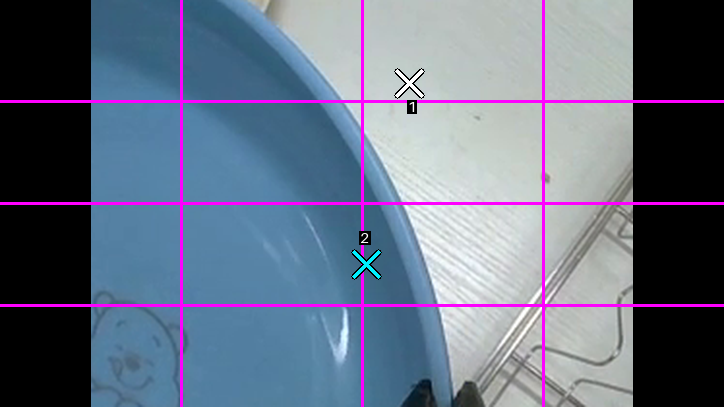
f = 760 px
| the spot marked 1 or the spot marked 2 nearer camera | The spot marked 2. |
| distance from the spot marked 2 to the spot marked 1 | 0.323 m. |
